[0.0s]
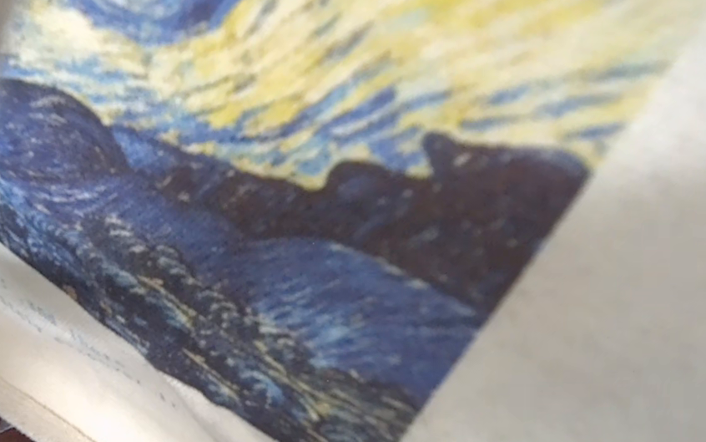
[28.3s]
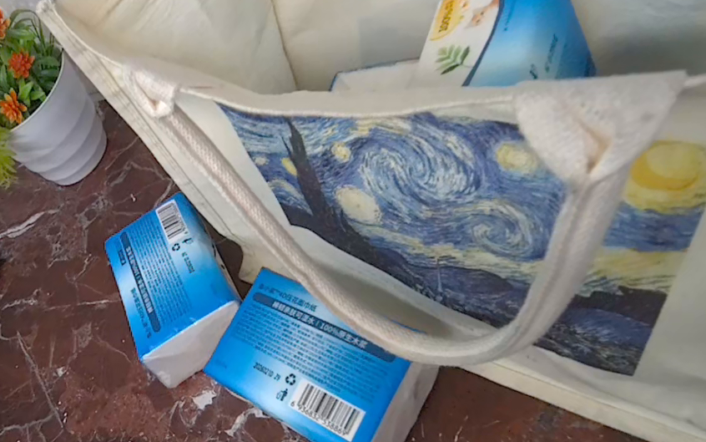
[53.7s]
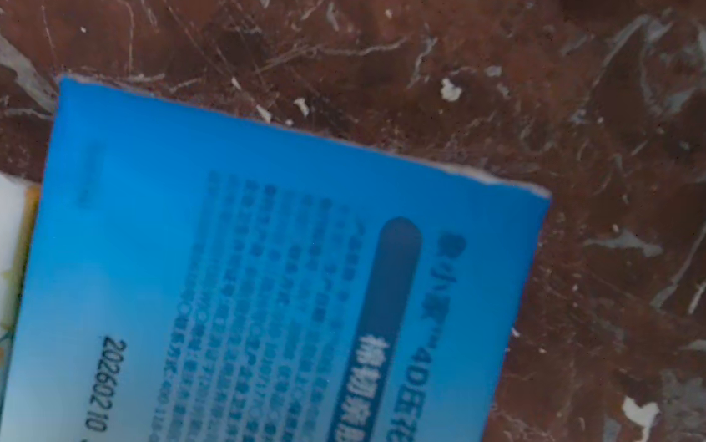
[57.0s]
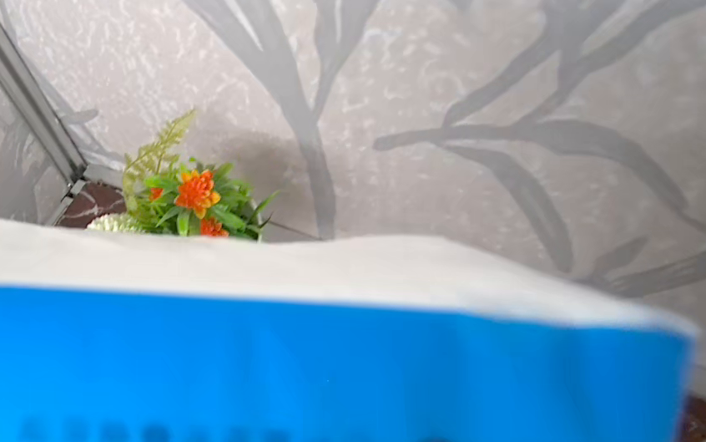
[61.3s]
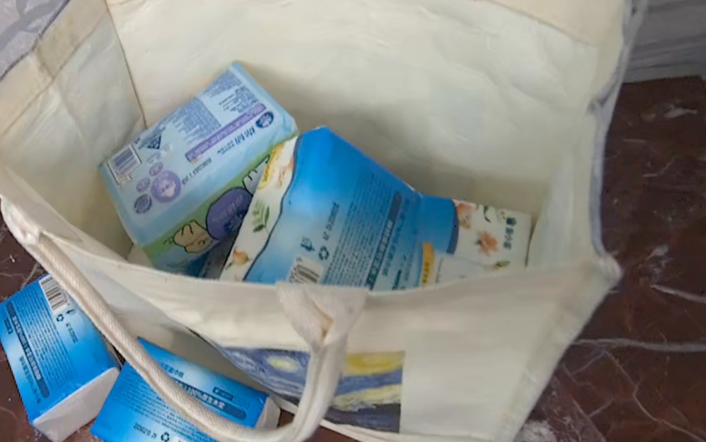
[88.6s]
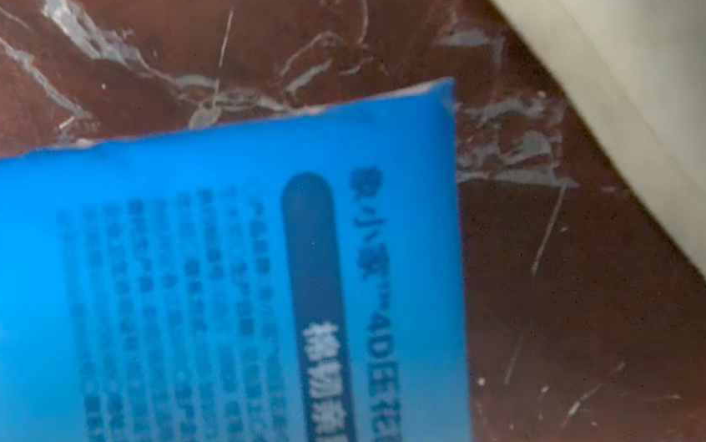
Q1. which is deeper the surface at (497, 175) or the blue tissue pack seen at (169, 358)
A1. the surface at (497, 175)

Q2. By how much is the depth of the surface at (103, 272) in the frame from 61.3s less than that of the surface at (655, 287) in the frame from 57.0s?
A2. 21 cm

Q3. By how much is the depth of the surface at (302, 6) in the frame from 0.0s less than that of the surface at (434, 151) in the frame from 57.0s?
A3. 40 cm

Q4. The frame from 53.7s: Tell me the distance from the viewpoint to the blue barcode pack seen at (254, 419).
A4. 9 cm

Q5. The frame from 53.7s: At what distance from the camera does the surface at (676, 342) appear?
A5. 20 cm

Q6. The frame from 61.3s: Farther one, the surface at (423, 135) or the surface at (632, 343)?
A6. the surface at (632, 343)

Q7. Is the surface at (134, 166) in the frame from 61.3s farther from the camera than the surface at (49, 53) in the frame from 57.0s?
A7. no

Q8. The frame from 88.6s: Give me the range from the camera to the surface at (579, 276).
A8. 18 cm

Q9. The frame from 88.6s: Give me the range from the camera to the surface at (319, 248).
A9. 8 cm

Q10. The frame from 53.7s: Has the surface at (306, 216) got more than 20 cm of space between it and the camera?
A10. no

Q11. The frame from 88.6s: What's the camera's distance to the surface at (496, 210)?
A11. 17 cm

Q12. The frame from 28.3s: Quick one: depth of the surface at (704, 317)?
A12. 30 cm

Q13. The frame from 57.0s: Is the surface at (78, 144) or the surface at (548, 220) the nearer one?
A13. the surface at (548, 220)

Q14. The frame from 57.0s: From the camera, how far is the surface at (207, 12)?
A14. 45 cm

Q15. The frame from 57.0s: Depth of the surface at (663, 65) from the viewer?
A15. 37 cm

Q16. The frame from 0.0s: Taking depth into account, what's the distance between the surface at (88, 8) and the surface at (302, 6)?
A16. 3 cm

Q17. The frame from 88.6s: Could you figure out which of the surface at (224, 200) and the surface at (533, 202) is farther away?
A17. the surface at (533, 202)

